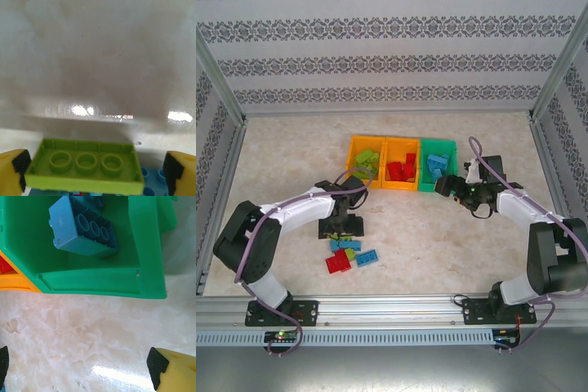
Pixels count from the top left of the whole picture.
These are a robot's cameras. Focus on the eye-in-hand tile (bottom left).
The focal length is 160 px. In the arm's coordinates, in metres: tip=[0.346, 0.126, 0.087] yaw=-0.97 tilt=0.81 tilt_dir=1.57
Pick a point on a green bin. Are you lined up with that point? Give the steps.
Green bin: pixel (88, 284)
Where the gripper would land if it went straight down: (129, 331)
Gap right in the picture ~ -0.018 m
Gap up in the picture ~ 0.044 m
Picture right, in the arm's axes = (cos(yaw), sin(yaw)) = (cos(-0.97), sin(-0.97)) = (0.565, -0.825)
Picture up, in the arm's axes = (-sin(yaw), cos(yaw)) = (0.825, 0.565)
Move = gap right * picture right + gap up * picture up = -0.018 * (0.565, -0.825) + 0.044 * (0.825, 0.565) = (0.026, 0.040) m
New position = tip + move = (0.346, 0.126) + (0.026, 0.040) = (0.372, 0.166) m
Length of the move = sqrt(0.026**2 + 0.040**2) = 0.048 m
Lined up (within 0.02 m)? 0.048 >= 0.02, so no
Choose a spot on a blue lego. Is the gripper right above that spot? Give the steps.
Blue lego: pixel (82, 228)
Where the gripper would land if it went straight down: (129, 331)
Gap right in the picture ~ -0.008 m
Gap up in the picture ~ 0.081 m
Picture right, in the arm's axes = (cos(yaw), sin(yaw)) = (cos(-0.97), sin(-0.97)) = (0.565, -0.825)
Picture up, in the arm's axes = (-sin(yaw), cos(yaw)) = (0.825, 0.565)
Move = gap right * picture right + gap up * picture up = -0.008 * (0.565, -0.825) + 0.081 * (0.825, 0.565) = (0.062, 0.052) m
New position = tip + move = (0.346, 0.126) + (0.062, 0.052) = (0.408, 0.178) m
Length of the move = sqrt(0.062**2 + 0.052**2) = 0.081 m
Lined up (within 0.02 m)? 0.081 >= 0.02, so no
